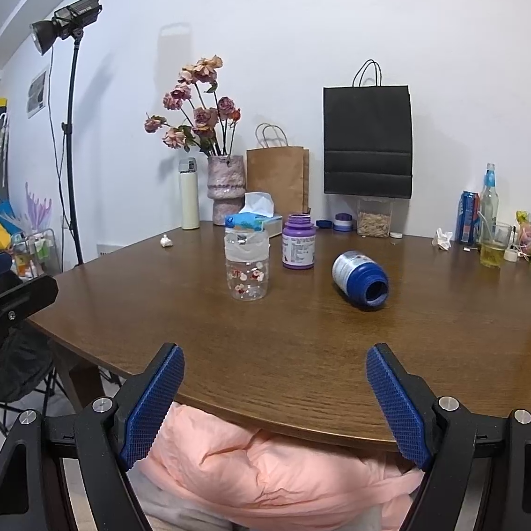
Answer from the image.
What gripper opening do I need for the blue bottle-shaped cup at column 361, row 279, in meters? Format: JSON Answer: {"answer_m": 0.066}
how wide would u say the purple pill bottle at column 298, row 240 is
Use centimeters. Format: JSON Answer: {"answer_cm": 6.1}
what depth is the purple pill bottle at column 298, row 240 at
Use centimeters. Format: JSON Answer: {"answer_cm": 51.9}
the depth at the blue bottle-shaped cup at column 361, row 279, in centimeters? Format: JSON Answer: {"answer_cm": 37.2}
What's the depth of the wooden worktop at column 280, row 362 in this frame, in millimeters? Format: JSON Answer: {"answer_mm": 281}
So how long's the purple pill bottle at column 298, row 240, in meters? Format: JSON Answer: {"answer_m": 0.105}
